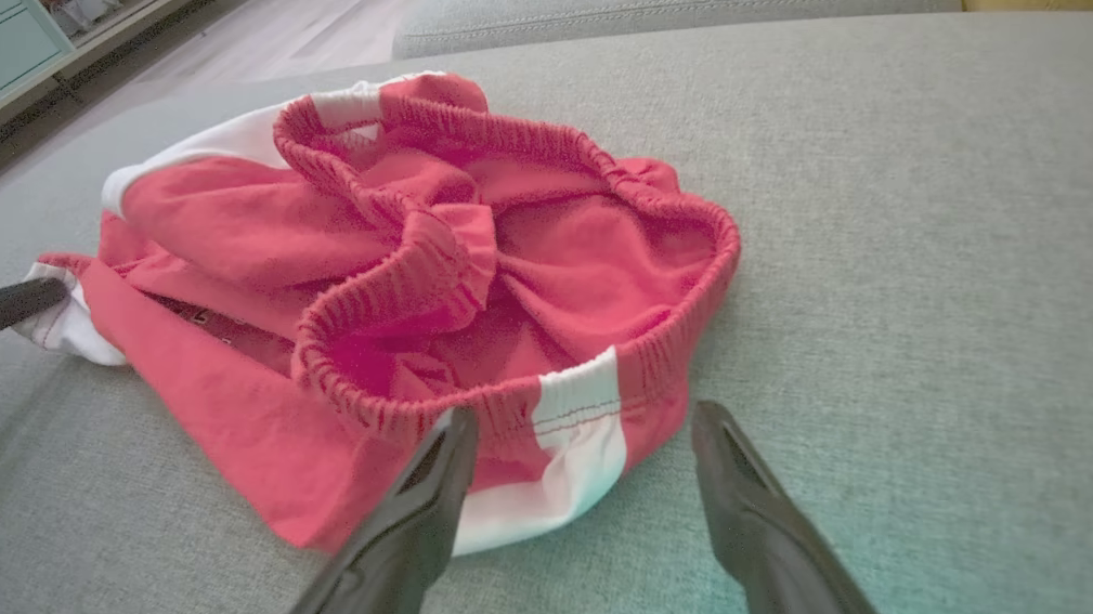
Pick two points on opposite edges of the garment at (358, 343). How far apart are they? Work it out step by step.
Physical span ~ 14.3 cm
Endpoints: (242, 493), (531, 122)
Span in the image = sqrt((531 - 242)**2 + (493 - 122)**2) = 470 px
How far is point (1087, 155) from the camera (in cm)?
17.7
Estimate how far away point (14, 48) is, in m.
1.535
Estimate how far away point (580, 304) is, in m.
0.161
